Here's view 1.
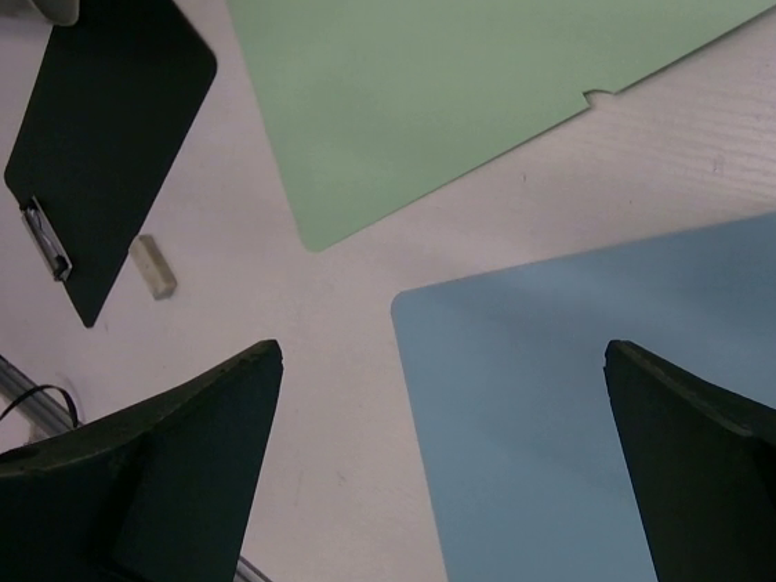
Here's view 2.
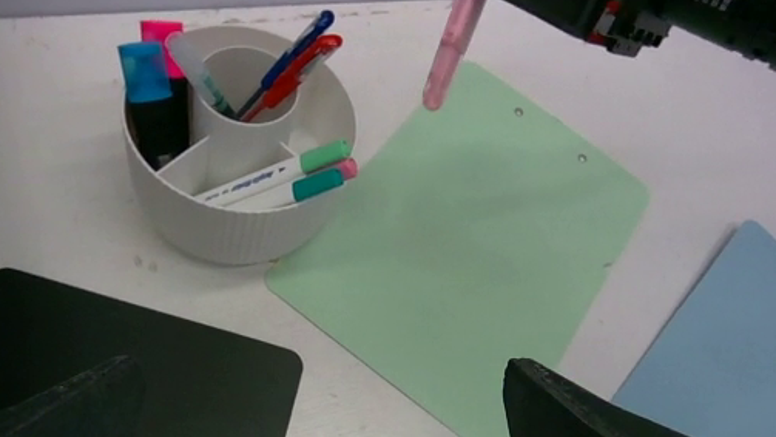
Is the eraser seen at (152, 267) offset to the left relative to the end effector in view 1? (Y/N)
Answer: Y.
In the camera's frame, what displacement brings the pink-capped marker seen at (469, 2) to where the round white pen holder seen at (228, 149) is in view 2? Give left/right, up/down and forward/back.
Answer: Left by 14 cm, down by 7 cm and forward by 3 cm.
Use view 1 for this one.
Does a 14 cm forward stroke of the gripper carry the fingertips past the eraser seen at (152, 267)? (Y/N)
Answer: N.
